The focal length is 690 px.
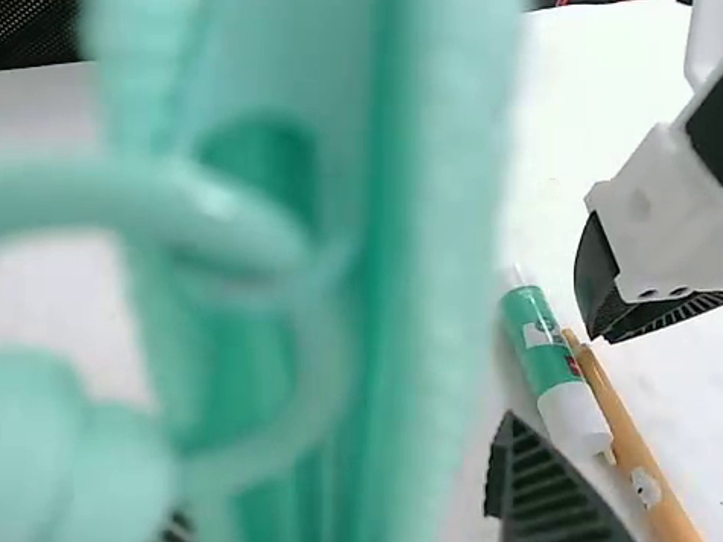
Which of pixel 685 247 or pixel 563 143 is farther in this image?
pixel 563 143

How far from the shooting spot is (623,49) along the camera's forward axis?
1.353ft

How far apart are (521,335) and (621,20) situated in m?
0.268

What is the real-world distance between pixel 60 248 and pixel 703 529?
26.3 centimetres

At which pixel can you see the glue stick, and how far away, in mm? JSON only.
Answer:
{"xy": [547, 367], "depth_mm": 239}

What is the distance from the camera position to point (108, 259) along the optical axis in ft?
0.940

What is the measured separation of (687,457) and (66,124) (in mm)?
314

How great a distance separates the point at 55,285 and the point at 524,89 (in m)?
0.258

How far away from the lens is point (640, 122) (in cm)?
36.5

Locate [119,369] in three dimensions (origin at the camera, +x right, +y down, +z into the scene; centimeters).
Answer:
(-9.0, 3.6, 24.9)

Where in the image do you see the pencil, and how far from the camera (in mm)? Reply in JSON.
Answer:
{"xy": [662, 512], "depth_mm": 214}

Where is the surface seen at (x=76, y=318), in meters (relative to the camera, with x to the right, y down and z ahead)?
(-0.112, 0.019, 0.265)

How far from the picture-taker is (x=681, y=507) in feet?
0.708

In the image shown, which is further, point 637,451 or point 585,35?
point 585,35

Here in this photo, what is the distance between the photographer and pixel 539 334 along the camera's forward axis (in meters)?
0.251

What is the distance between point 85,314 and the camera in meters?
0.266

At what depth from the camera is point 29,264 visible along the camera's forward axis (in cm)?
28.3

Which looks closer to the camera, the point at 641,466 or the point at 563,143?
the point at 641,466

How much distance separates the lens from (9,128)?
1.127 feet
